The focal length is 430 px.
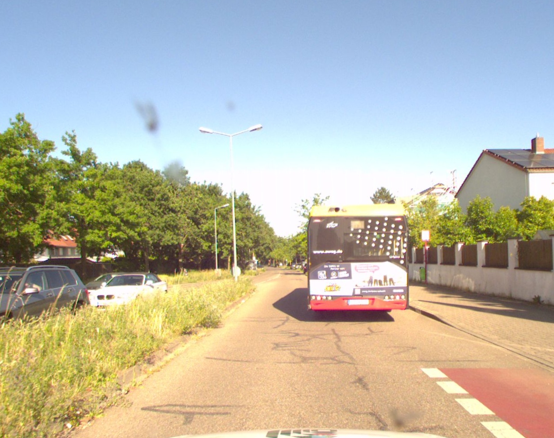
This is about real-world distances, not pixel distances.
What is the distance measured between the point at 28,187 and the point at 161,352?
23.4 m

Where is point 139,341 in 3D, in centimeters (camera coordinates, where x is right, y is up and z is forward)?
(-213, -190, 670)

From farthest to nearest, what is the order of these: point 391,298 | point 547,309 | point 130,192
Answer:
1. point 130,192
2. point 547,309
3. point 391,298

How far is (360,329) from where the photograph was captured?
9.85m

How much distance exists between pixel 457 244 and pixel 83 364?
18.1m

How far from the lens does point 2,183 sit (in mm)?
24045

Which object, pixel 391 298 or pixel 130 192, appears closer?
pixel 391 298

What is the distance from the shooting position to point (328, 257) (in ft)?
35.1

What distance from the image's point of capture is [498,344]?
7.85 m

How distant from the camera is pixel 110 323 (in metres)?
7.52

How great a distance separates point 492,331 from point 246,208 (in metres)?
48.6

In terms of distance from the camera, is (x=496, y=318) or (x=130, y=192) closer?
(x=496, y=318)

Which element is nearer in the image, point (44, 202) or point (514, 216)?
point (514, 216)

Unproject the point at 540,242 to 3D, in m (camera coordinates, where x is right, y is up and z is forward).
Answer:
(8.03, -0.72, 12.87)

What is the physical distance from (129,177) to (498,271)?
42.8m

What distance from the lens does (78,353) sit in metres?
5.76

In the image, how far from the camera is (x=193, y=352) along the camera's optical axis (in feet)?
24.7

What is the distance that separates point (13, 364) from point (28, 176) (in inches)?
1032

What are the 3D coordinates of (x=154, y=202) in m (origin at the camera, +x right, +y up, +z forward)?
(-13.76, 1.65, 50.28)

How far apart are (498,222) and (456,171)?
116 ft

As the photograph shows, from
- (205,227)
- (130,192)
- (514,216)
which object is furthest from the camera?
(205,227)

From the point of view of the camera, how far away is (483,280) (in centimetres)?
1679

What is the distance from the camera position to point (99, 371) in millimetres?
5107
